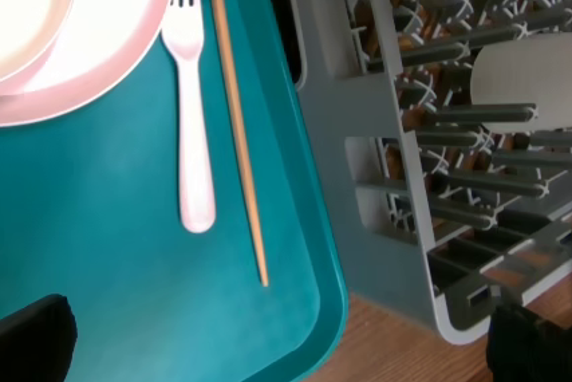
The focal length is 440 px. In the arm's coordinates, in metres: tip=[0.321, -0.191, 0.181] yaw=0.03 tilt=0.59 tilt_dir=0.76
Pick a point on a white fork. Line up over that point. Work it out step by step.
White fork: pixel (184, 20)
Where the gripper would land: (143, 198)
Gap right in the picture ≈ 0.024 m
Gap up in the picture ≈ 0.105 m
Picture right, in the arm's axes = (cos(yaw), sin(yaw)) = (cos(0.03), sin(0.03)) = (1.000, 0.030)
Picture up, in the arm's axes = (-sin(yaw), cos(yaw)) = (-0.030, 1.000)
Move = gap right * picture right + gap up * picture up = 0.024 * (1.000, 0.030) + 0.105 * (-0.030, 1.000) = (0.021, 0.106) m
New position = tip + move = (0.321, -0.191) + (0.021, 0.106) = (0.342, -0.085) m
Length of the move = sqrt(0.021^2 + 0.106^2) = 0.108 m
Already lined up (within 0.02 m)? 0.108 >= 0.02, so no
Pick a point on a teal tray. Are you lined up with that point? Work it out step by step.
Teal tray: pixel (8, 216)
Where the gripper would land: (143, 198)
Gap right in the picture ≈ -0.069 m
Gap up in the picture ≈ -0.006 m
Picture right, in the arm's axes = (cos(yaw), sin(yaw)) = (cos(0.03), sin(0.03)) = (1.000, 0.030)
Picture up, in the arm's axes = (-sin(yaw), cos(yaw)) = (-0.030, 1.000)
Move = gap right * picture right + gap up * picture up = -0.069 * (1.000, 0.030) + (-0.006) * (-0.030, 1.000) = (-0.069, -0.008) m
New position = tip + move = (0.321, -0.191) + (-0.069, -0.008) = (0.252, -0.199) m
Length of the move = sqrt((-0.069)^2 + (-0.008)^2) = 0.069 m
Lined up (within 0.02 m)? 0.069 >= 0.02, so no
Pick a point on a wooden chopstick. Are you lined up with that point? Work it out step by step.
Wooden chopstick: pixel (217, 14)
Where the gripper would land: (143, 198)
Gap right in the picture ≈ 0.045 m
Gap up in the picture ≈ 0.112 m
Picture right, in the arm's axes = (cos(yaw), sin(yaw)) = (cos(0.03), sin(0.03)) = (1.000, 0.030)
Picture up, in the arm's axes = (-sin(yaw), cos(yaw)) = (-0.030, 1.000)
Move = gap right * picture right + gap up * picture up = 0.045 * (1.000, 0.030) + 0.112 * (-0.030, 1.000) = (0.042, 0.113) m
New position = tip + move = (0.321, -0.191) + (0.042, 0.113) = (0.363, -0.078) m
Length of the move = sqrt(0.042^2 + 0.113^2) = 0.121 m
Lined up (within 0.02 m)? 0.121 >= 0.02, so no
